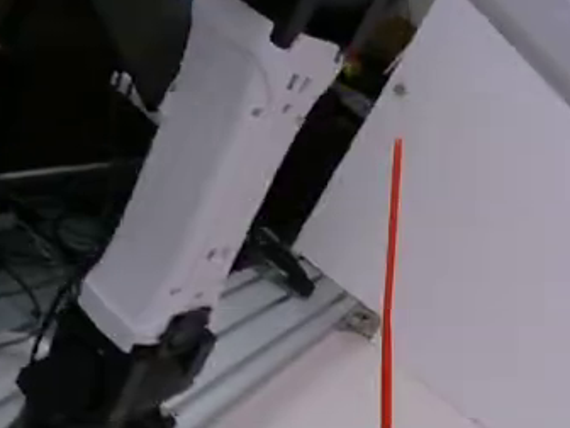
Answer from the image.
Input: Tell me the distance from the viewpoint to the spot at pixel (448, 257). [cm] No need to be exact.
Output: 81 cm
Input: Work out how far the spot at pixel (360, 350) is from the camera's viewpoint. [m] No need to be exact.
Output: 0.84 m
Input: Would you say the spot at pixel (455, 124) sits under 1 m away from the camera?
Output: yes
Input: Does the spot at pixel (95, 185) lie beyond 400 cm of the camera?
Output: no
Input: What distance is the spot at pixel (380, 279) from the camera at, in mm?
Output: 856 mm
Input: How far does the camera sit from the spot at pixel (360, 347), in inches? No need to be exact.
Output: 33 in
